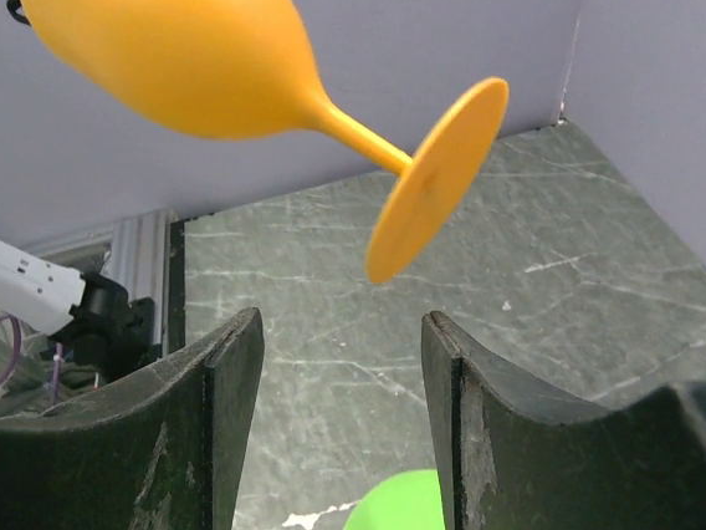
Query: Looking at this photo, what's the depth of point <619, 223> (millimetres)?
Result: Maybe 700 millimetres.
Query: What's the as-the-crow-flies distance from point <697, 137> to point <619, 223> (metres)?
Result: Looks like 0.150 metres.
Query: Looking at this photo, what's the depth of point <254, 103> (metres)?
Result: Roughly 0.172 metres from the viewpoint.
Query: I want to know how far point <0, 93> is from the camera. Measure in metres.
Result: Point <0, 93> sits about 0.659 metres away.
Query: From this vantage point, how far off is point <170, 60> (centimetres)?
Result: Roughly 16.4 centimetres.
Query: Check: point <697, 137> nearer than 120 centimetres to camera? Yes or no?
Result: Yes
